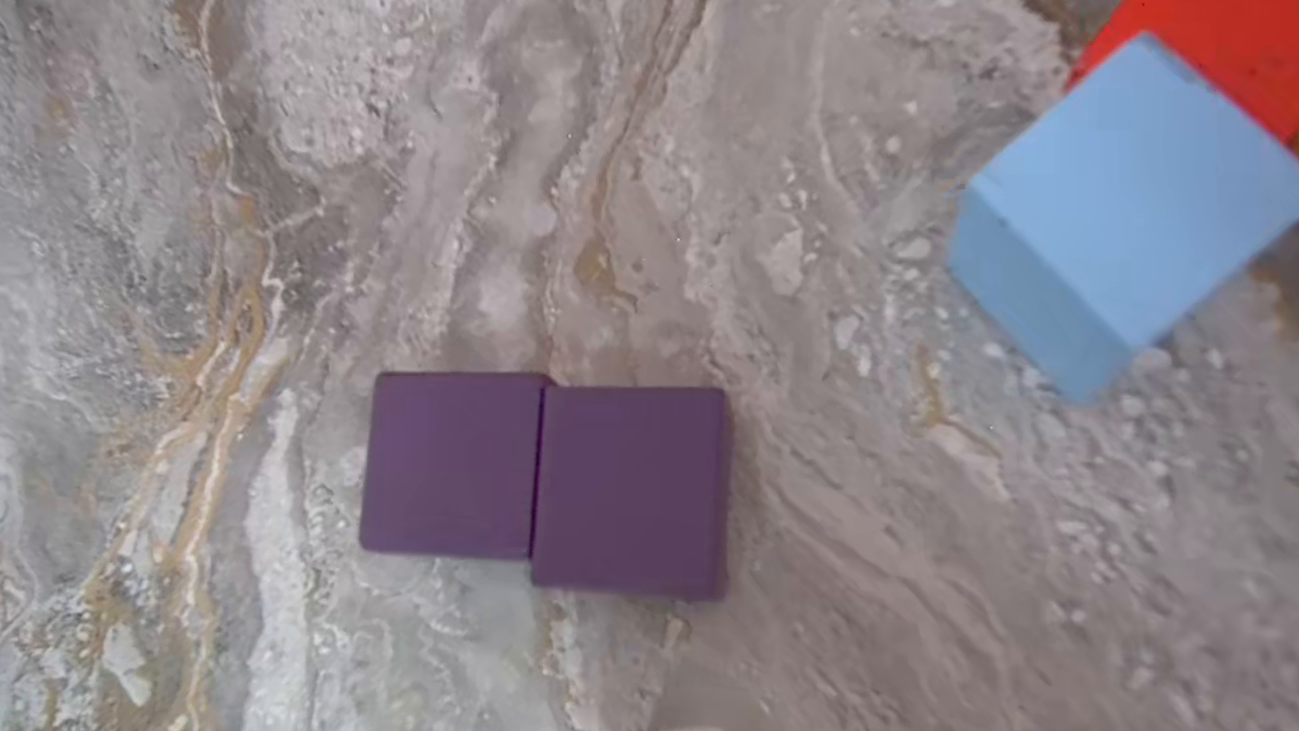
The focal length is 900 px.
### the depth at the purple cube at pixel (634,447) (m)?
Its depth is about 0.141 m.

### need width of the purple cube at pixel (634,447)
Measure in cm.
Close to 3.0 cm.

